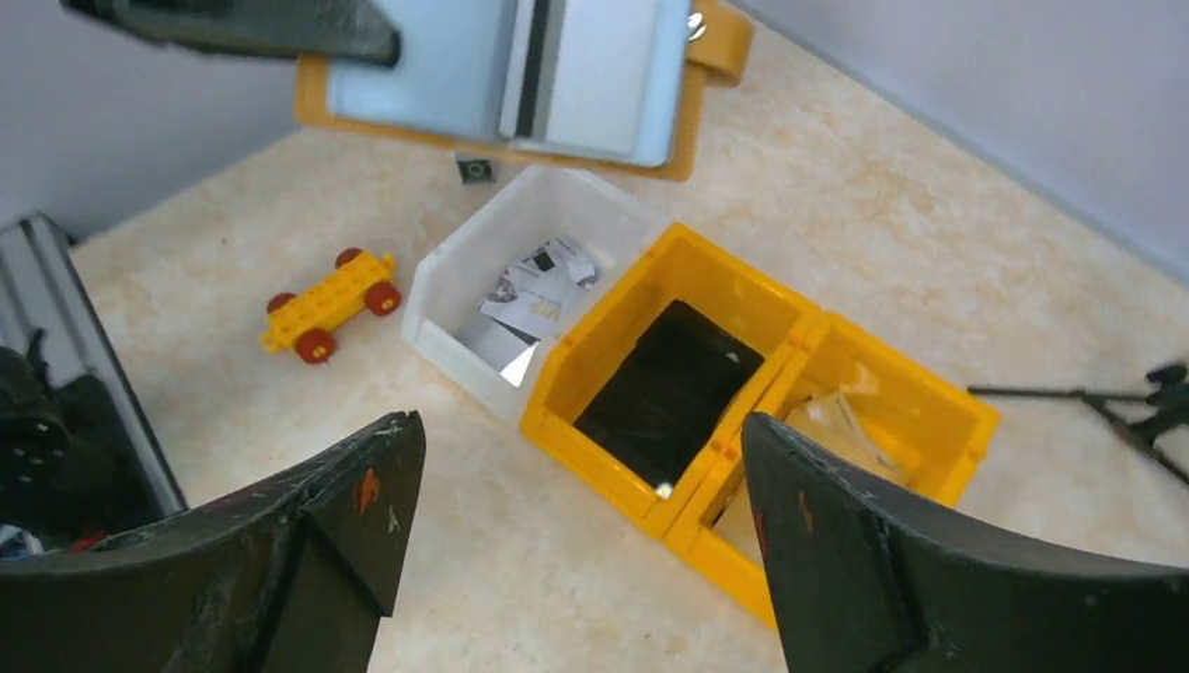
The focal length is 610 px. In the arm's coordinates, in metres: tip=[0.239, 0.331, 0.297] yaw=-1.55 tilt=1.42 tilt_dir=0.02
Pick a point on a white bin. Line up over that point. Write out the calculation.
White bin: pixel (555, 204)
Where the gripper would land: (592, 601)
Error right in the picture: about -0.029 m
Error up in the picture: about 0.293 m
Picture right, in the arm's axes = (cos(yaw), sin(yaw)) = (cos(-1.55), sin(-1.55)) = (0.021, -1.000)
Picture up, in the arm's axes = (-sin(yaw), cos(yaw)) = (1.000, 0.021)
Move = error right * picture right + error up * picture up = -0.029 * (0.021, -1.000) + 0.293 * (1.000, 0.021) = (0.292, 0.035) m
Target = tip + move = (0.239, 0.331) + (0.292, 0.035) = (0.531, 0.366) m
Distance to move = sqrt(0.292^2 + 0.035^2) = 0.294 m
Lined up before the move (within 0.02 m)? 0.294 >= 0.02, so no
